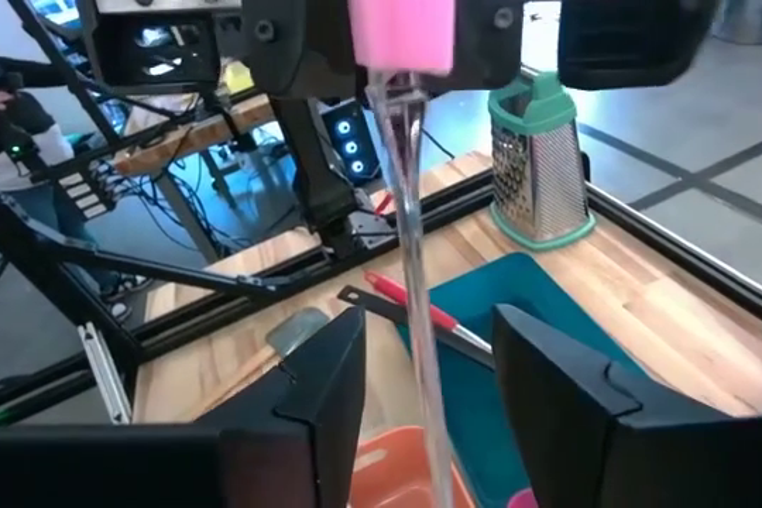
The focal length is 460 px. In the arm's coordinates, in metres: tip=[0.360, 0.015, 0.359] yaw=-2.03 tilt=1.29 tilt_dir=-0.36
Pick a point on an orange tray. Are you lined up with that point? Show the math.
Orange tray: pixel (391, 473)
Where the gripper would land if it went straight down: below the picture
Error right in the picture ≈ -0.121 m
Error up in the picture ≈ 0.138 m
Picture right, in the arm's axes = (cos(yaw), sin(yaw)) = (cos(-2.03), sin(-2.03)) = (-0.443, -0.896)
Picture up, in the arm's axes = (-sin(yaw), cos(yaw)) = (0.896, -0.443)
Move = error right · picture right + error up · picture up = -0.121 · (-0.443, -0.896) + 0.138 · (0.896, -0.443) = (0.177, 0.047) m
New position = tip + move = (0.360, 0.015) + (0.177, 0.047) = (0.537, 0.062) m
Length of the move = √(0.177² + 0.047²) = 0.183 m
Lined up (within 0.02 m)? 0.183 ≥ 0.02, so no
